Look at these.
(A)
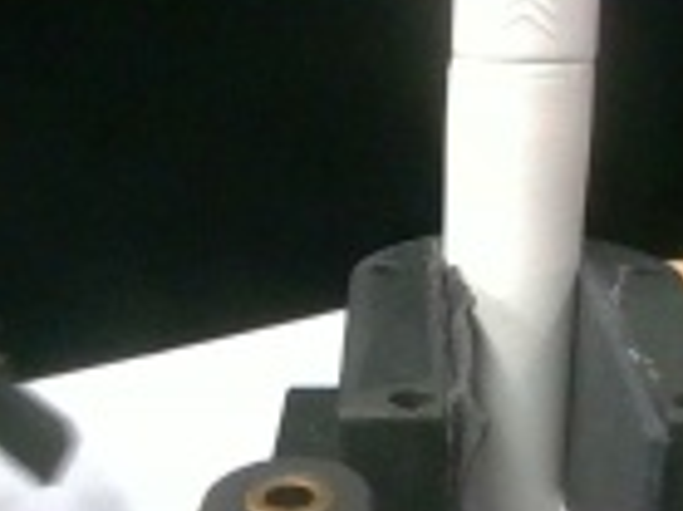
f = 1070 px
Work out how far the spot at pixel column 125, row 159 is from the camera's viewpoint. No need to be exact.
857mm.

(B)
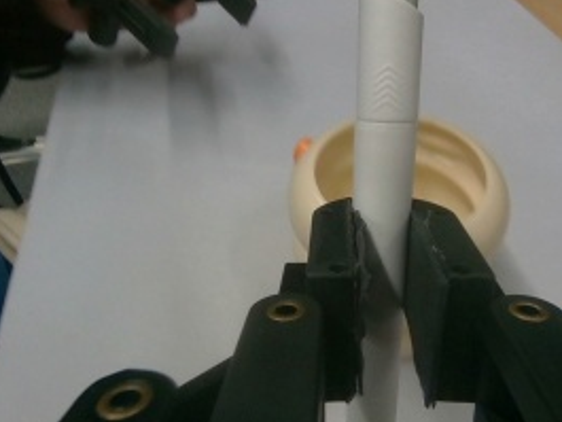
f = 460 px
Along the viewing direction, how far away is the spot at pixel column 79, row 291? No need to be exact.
301mm.

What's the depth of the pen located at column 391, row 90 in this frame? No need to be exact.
83mm.

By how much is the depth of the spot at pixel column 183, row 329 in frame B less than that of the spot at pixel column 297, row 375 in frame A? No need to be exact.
268mm.

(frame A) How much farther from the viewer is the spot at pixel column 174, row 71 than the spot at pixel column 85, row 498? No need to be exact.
386mm.

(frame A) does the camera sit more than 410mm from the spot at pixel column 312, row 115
Yes.

